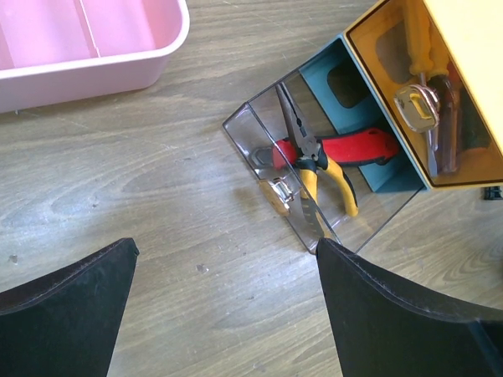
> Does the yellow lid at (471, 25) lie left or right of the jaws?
Right.
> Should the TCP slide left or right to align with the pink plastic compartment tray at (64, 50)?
Left.
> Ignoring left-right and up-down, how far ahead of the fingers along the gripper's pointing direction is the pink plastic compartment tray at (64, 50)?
Around 18.9 cm.
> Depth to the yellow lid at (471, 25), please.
Around 22.6 cm.
